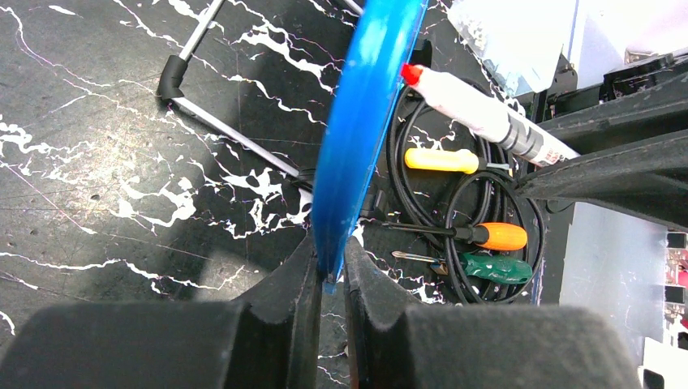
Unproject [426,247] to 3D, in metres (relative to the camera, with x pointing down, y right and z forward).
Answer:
(0.044, 0.079, 0.311)

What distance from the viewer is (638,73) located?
351mm

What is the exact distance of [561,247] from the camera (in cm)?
44.4

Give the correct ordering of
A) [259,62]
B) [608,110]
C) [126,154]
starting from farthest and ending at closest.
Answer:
[259,62] > [126,154] > [608,110]

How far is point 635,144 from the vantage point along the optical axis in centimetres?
10.5

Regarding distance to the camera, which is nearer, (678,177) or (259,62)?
(678,177)

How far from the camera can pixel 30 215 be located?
0.547 ft

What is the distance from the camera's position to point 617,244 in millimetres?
545

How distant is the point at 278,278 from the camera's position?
0.10 metres

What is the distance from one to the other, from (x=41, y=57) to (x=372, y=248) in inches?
9.18

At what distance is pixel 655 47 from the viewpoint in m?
0.64

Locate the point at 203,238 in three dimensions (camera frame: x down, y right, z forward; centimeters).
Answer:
(2.4, -8.0, 20.9)

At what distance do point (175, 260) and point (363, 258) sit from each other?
5.32 inches

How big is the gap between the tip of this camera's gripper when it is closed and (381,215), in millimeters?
138

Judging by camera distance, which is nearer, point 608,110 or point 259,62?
point 608,110

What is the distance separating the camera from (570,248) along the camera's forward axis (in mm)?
459

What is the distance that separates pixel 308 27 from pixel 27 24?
0.17 meters

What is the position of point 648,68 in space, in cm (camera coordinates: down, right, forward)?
(-12.9, 30.8, 34.4)

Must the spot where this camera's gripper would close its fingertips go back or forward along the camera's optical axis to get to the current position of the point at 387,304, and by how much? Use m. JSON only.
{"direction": "back", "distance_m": 0.073}

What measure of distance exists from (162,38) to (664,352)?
872 millimetres

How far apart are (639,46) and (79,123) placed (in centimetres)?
87.8

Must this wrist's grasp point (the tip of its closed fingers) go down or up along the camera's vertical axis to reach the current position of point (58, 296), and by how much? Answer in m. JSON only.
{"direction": "down", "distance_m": 0.031}

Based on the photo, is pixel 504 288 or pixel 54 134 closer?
pixel 54 134

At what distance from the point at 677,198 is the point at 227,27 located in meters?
0.25

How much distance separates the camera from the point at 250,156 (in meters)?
0.23

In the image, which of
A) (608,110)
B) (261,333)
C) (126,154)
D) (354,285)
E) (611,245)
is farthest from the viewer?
(611,245)

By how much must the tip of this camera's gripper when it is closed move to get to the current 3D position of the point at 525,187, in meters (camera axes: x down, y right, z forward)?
(-0.021, 0.068, -0.028)
